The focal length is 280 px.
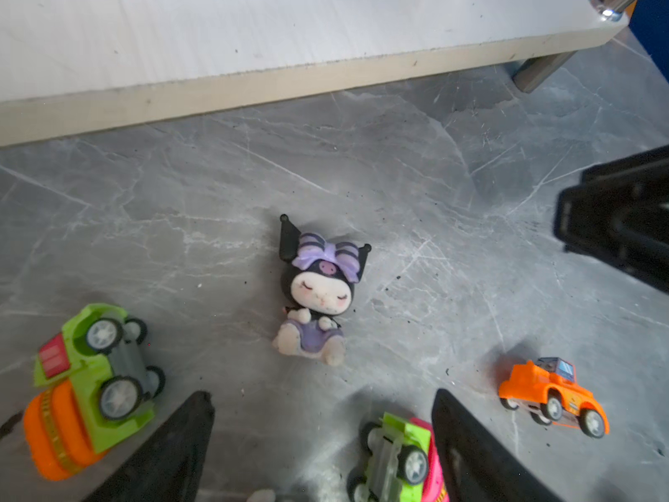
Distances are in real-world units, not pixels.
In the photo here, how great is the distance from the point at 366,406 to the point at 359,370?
0.02m

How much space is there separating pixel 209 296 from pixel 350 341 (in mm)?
77

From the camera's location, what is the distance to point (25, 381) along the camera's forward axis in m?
0.11

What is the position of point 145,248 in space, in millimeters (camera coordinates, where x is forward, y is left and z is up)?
(136, 94, 1)

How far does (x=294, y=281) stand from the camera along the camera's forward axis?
127mm

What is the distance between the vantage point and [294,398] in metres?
0.14

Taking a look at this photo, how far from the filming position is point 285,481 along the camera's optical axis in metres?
0.13

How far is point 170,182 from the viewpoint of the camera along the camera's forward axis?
147mm

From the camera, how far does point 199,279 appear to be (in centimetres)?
14.0

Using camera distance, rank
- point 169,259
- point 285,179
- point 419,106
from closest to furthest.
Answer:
point 169,259, point 285,179, point 419,106

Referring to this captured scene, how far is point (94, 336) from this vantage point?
0.324ft

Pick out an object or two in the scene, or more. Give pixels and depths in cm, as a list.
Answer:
- green car (91,382): 9.6 cm
- purple-bowed figurine (319,291): 12.5 cm

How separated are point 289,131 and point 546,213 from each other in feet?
0.69

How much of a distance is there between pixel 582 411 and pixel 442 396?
0.12 metres

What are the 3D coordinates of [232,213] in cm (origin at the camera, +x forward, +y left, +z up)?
(15.3, 5.7, 1.9)

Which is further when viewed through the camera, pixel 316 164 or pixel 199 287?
pixel 316 164

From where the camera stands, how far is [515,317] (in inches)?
7.67

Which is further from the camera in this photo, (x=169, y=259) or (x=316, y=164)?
(x=316, y=164)
